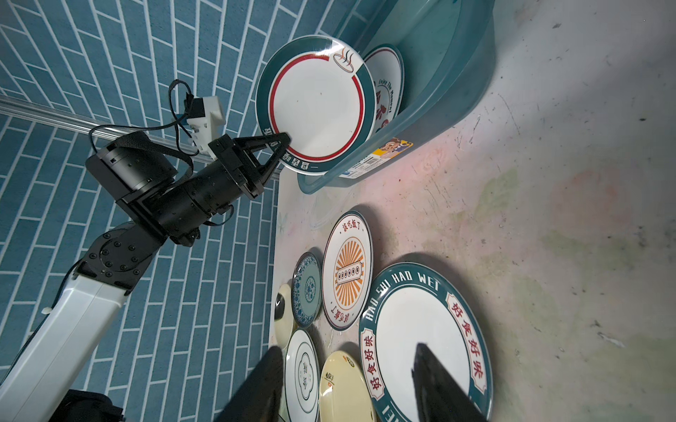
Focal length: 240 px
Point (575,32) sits 19.1 centimetres from the camera.
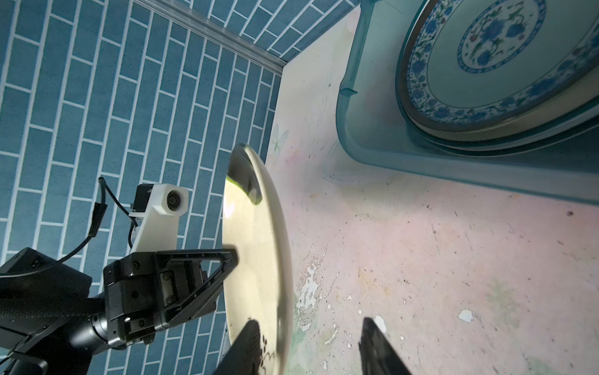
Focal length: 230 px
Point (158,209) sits 20.8 centimetres from the camera.
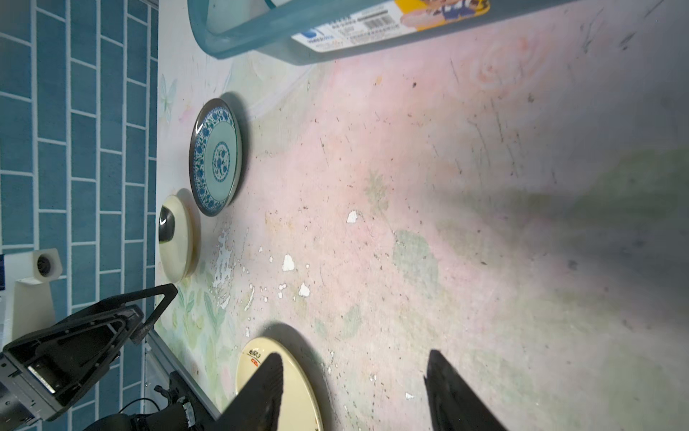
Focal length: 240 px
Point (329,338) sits 23.4 centimetres from the camera.
